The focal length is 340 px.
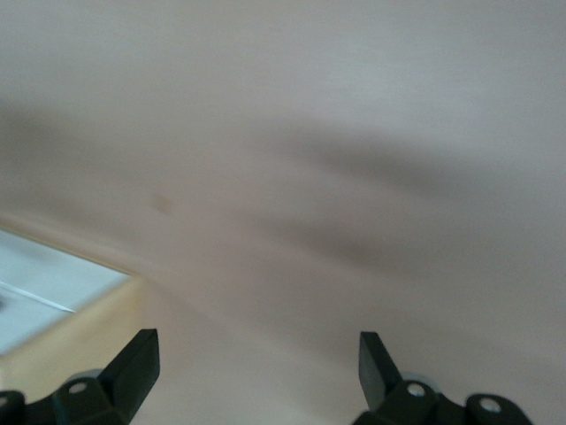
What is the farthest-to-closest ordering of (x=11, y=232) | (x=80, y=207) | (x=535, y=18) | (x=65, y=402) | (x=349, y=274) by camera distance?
(x=11, y=232), (x=80, y=207), (x=349, y=274), (x=535, y=18), (x=65, y=402)

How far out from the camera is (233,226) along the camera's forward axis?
440 mm

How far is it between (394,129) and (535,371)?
0.31 m

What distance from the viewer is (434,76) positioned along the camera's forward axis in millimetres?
331

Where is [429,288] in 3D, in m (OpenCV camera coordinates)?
(0.164, 0.085, 0.388)

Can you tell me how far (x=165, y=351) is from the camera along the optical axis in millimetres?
535

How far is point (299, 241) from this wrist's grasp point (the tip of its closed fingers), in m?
0.26

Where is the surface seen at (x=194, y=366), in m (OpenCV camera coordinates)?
(-0.141, 0.235, 0.526)

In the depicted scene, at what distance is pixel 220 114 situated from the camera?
1.329 ft

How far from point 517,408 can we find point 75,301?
467mm

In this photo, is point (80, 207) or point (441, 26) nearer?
point (441, 26)

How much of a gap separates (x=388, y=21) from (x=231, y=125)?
7.81 inches

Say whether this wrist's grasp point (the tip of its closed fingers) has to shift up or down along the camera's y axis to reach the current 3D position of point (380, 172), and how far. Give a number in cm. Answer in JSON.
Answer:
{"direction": "up", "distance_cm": 10.5}

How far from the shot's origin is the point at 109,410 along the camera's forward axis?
90 millimetres

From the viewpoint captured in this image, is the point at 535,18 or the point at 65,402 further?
the point at 535,18

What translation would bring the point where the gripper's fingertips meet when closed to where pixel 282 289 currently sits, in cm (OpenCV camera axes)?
(0.7, 3.9, 28.1)

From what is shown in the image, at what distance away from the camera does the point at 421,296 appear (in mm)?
393

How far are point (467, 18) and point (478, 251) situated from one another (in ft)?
0.75

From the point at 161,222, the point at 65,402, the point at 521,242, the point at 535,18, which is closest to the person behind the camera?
the point at 65,402

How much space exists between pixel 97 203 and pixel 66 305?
0.15 m

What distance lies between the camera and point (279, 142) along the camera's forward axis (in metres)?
0.39

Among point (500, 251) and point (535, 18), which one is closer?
point (535, 18)

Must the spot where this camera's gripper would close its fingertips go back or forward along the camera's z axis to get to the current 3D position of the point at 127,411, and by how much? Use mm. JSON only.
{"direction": "back", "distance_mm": 43}

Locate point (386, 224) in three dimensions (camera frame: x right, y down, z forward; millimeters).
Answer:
(114, 12, 383)

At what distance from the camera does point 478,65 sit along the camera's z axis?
318mm

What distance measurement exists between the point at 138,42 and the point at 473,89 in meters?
0.38

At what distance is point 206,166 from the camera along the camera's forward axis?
0.43m
